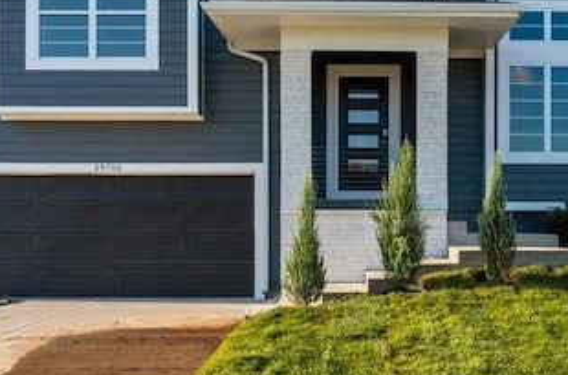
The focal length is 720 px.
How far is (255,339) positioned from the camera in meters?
6.47

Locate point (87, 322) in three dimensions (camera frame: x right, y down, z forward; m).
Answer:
(-2.27, 1.55, 8.61)

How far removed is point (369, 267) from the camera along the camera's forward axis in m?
9.06

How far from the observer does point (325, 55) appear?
35.1 ft

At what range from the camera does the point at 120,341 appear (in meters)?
7.45

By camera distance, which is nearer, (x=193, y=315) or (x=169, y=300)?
(x=193, y=315)

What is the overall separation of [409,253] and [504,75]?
417 centimetres

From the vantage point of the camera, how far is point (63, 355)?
6.81m

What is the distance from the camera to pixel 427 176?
8.98 metres

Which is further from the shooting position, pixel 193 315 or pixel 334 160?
pixel 334 160

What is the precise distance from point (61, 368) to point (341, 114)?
601cm

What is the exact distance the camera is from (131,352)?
6.92 metres

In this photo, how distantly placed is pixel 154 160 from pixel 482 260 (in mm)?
5072

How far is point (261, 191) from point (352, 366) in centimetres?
559

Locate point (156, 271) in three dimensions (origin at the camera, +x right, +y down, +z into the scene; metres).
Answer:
(-1.90, 1.25, 11.07)

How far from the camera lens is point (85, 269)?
11131 mm

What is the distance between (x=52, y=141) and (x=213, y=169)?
246 centimetres

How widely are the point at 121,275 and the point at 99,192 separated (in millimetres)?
1283

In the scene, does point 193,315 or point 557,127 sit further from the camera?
point 557,127

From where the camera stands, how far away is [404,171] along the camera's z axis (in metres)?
8.10

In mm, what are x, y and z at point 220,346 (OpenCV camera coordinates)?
(-563, 1419, 6668)
